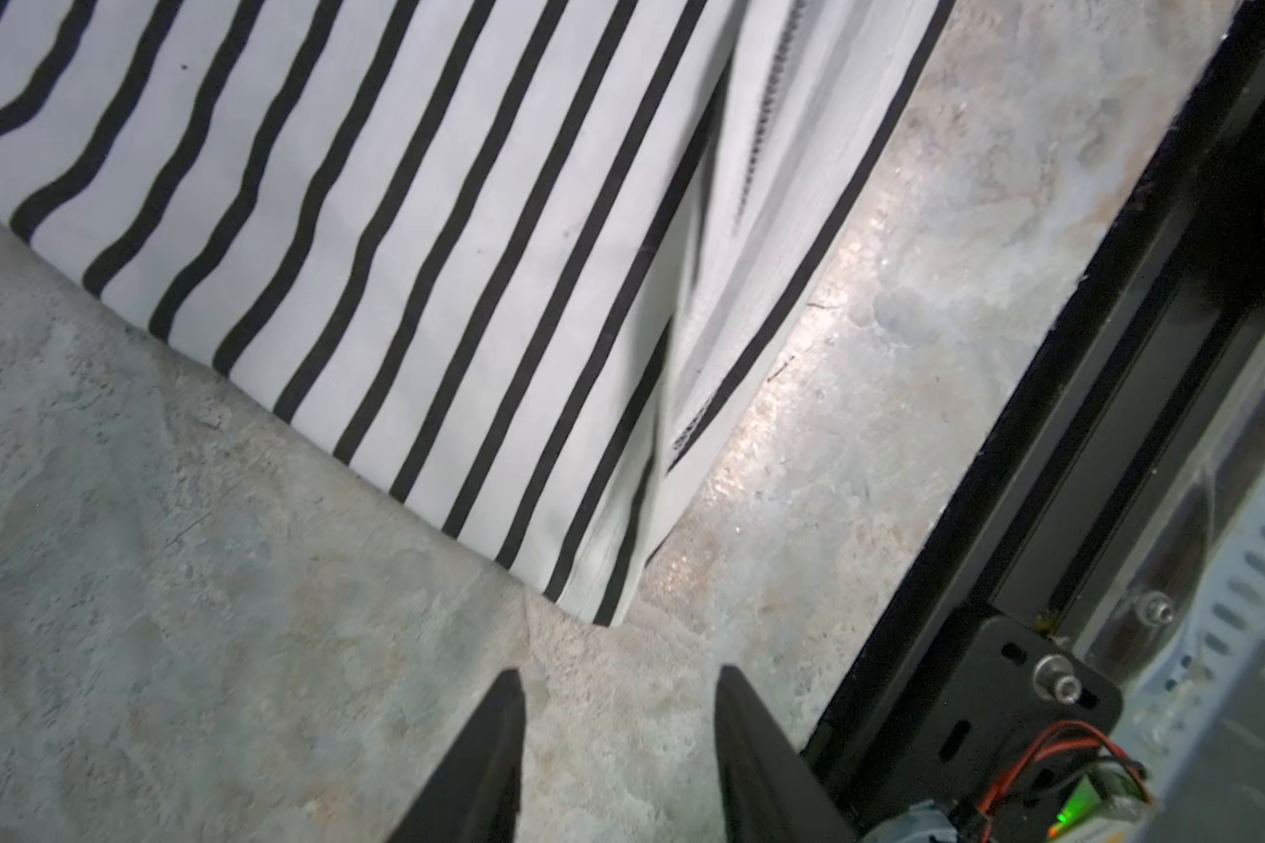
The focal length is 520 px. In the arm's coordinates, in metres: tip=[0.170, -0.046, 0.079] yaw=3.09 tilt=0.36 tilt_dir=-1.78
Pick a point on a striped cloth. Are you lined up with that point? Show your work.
Striped cloth: at (463, 175)
Going straight down, the gripper lands at: (601, 530)
Error right in the image ≈ -0.041 m
Error up in the image ≈ 0.105 m
Image right, in the arm's axes = (cos(yaw), sin(yaw)) = (cos(3.09), sin(3.09)) = (-0.999, 0.052)
Image up, in the arm's axes = (-sin(yaw), cos(yaw)) = (-0.052, -0.999)
Move = error right × image right + error up × image up = -0.041 × (-0.999, 0.052) + 0.105 × (-0.052, -0.999) = (0.035, -0.107) m
New position = tip + move = (0.170, -0.046) + (0.035, -0.107) = (0.205, -0.153) m
Length of the move = √(0.035² + (-0.107)²) = 0.113 m
Lined up (within 0.02 m)? 0.113 ≥ 0.02, so no
